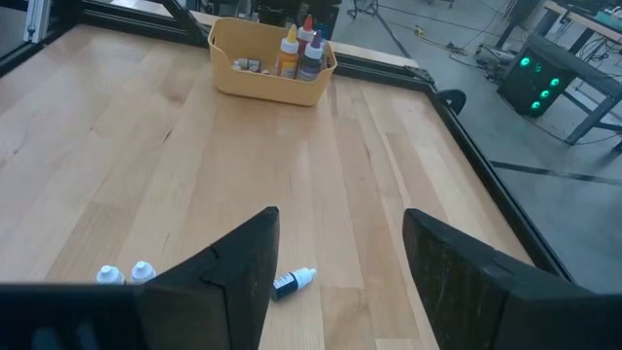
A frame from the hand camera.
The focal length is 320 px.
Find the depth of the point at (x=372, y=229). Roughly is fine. roughly 0.38 metres
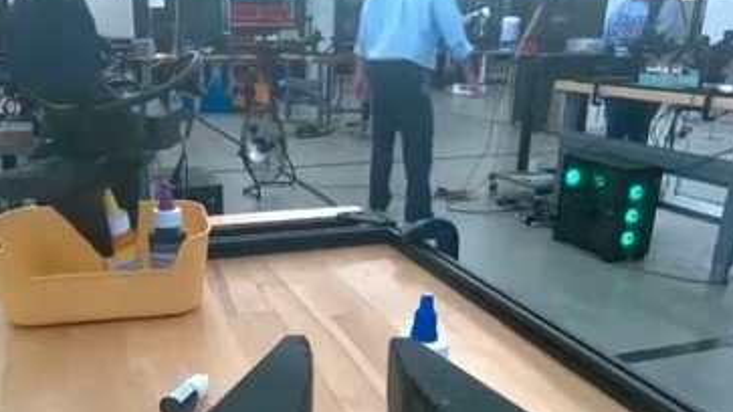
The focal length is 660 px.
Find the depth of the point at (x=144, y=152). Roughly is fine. roughly 0.51 metres
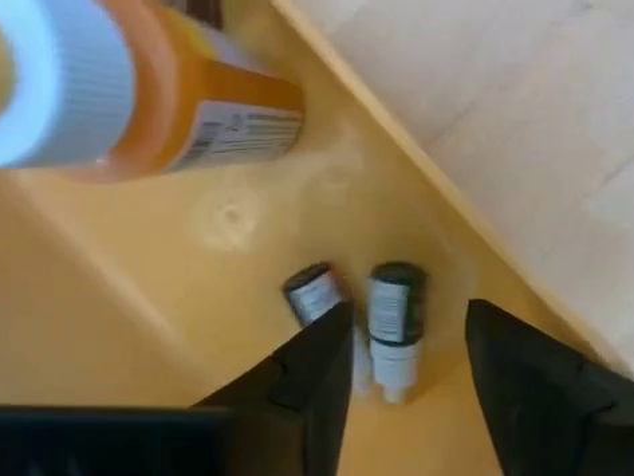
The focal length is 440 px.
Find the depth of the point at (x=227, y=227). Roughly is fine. roughly 0.16 metres
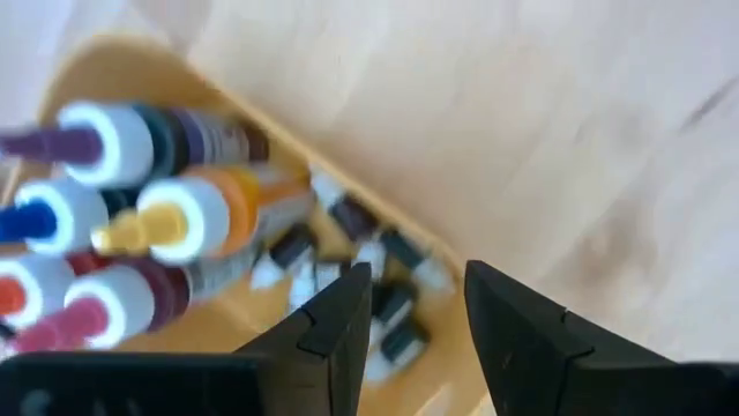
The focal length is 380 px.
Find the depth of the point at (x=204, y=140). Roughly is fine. roughly 0.16 metres
